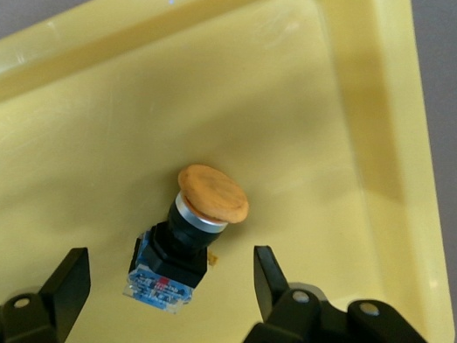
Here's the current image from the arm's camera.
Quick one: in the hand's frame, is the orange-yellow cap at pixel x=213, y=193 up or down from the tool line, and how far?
Move 3.0 centimeters up.
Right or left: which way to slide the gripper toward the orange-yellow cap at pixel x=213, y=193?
right
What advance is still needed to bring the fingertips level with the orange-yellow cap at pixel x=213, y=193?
I'd say 0.8 centimeters.
